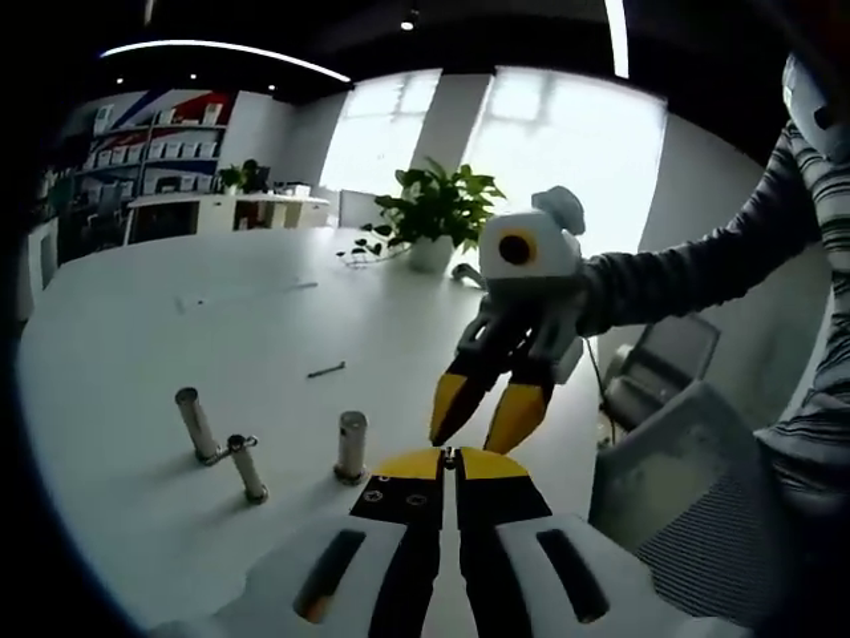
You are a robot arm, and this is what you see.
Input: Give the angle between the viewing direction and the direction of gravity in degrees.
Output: 67
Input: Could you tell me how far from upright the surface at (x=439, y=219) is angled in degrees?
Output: 27
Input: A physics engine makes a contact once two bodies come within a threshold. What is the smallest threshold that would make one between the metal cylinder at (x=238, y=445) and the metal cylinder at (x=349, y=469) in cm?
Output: 6
